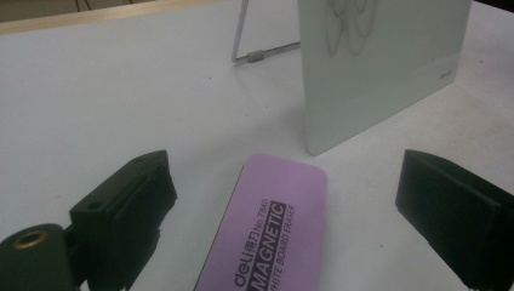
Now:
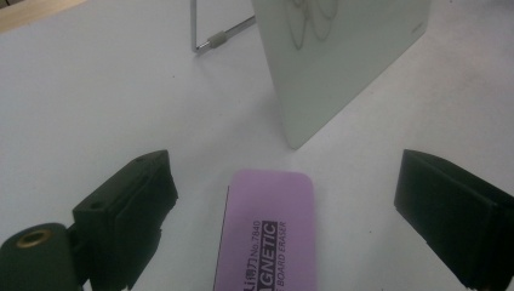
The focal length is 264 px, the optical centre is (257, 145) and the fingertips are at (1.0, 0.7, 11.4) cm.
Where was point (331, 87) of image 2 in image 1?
[357, 104]
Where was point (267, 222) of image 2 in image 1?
[276, 202]
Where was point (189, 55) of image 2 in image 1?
[228, 63]
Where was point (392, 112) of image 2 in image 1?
[415, 141]
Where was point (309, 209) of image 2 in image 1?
[321, 200]
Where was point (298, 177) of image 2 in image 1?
[314, 170]
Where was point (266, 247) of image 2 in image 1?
[270, 224]
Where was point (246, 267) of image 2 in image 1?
[247, 239]
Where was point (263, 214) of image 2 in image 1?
[273, 195]
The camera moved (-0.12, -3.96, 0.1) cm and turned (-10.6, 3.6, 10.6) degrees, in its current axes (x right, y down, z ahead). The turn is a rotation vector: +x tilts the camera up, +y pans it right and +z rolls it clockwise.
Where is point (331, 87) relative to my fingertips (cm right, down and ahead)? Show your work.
Same point in image 1: (357, 104)
Lens distortion: small
Without the rotation = (357, 104) rotated by (10.6, -3.6, -10.6) degrees = (329, 36)
Parallax in y = 36 − 87 = -51 px
Pixels from centre = 36 − 145 = -109 px
Depth = (focal length × move down − pixels from centre × move ahead) ÷ parallax = (264 × (-3.96) − (-109) × 0.1) ÷ (-51) = (-1045.44 − (-10.9)) ÷ (-51) = -1034.54 ÷ (-51) = 20.3 cm
Right of the camera = (x − centre x) × depth ÷ focal length = (331 − 257) × 20.3 ÷ 264 = 5.7 cm
Down from the camera = (y − centre y) × depth ÷ focal length = (87 − 145) × 20.3 ÷ 264 = -4.5 cm
From the fingertips = (right, down, depth) − fingertips = (5.7, -4.5, 20.3) − (1.0, 0.7, 11.4) = (4.7, -5.2, 8.9) cm
If I closed now, would that point be between the fingertips? no
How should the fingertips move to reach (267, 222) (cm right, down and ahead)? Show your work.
Same point in image 1: (276, 202)
Lens distortion: small
Without the rotation = (276, 202) rotated by (10.6, -3.6, -10.6) degrees = (265, 150)
Parallax in y = 150 − 222 = -72 px
Pixels from centre = 150 − 145 = 5 px
Depth = (focal length × move down − pixels from centre × move ahead) ÷ parallax = (264 × (-3.96) − 5 × 0.1) ÷ (-72) = (-1045.44 − 0.5) ÷ (-72) = -1045.94 ÷ (-72) = 14.5 cm
Right of the camera = (x − centre x) × depth ÷ focal length = (267 − 257) × 14.5 ÷ 264 = 0.5 cm
Down from the camera = (y − centre y) × depth ÷ focal length = (222 − 145) × 14.5 ÷ 264 = 4.2 cm
From the fingertips = (right, down, depth) − fingertips = (0.5, 4.2, 14.5) − (1.0, 0.7, 11.4) = (-0.5, 3.5, 3.1) cm
If I closed now, would that point be between the fingertips? no
